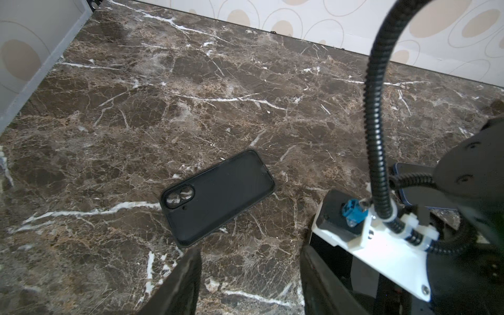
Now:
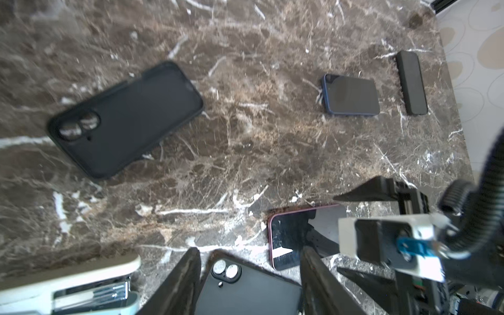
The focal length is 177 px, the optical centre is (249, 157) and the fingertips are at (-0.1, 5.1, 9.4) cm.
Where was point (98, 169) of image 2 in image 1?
[184, 236]
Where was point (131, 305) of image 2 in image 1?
out of view
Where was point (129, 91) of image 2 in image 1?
[218, 171]
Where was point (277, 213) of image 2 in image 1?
out of view
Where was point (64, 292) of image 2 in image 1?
out of view
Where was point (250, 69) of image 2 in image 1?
[316, 156]
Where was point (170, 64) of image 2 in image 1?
[250, 151]
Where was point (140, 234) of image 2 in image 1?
[204, 312]
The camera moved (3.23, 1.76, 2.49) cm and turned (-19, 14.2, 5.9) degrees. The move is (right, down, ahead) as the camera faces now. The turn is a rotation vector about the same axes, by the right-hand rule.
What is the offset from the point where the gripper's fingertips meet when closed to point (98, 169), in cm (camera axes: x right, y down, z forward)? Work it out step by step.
In image 1: (184, 236)
Lens distortion: small
Without the rotation = (184, 236) rotated by (19, -14.2, -5.9) degrees = (144, 186)
Disparity in x = 144 - 98 = 46 px
Pixels from centre = 144 - 249 = -105 px
Depth = (focal length * move right - pixels from centre * move ahead) / disparity = (177 * 3.23 - (-105) * 2.49) / 46 = (571.71 - (-261.45)) / 46 = 833.16 / 46 = 18.1 cm
Right of the camera ≈ -15.6 cm
Down from the camera ≈ 1.1 cm
Offset = (right, down, depth) - fingertips = (-15.6, 1.1, 18.1) - (-0.1, 5.1, 9.4) = (-15.5, -4.0, 8.7) cm
If I closed now, would that point be between the fingertips? no
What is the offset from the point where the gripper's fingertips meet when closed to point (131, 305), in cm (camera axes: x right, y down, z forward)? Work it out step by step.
In image 1: out of view, so can't triangulate
Depth ≈ 16.5 cm
Right of the camera ≈ -11.1 cm
Down from the camera ≈ 12.9 cm
Offset = (right, down, depth) - fingertips = (-11.1, 12.9, 16.5) - (-0.1, 5.1, 9.4) = (-11.0, 7.8, 7.1) cm
If I closed now, would that point be between the fingertips? no
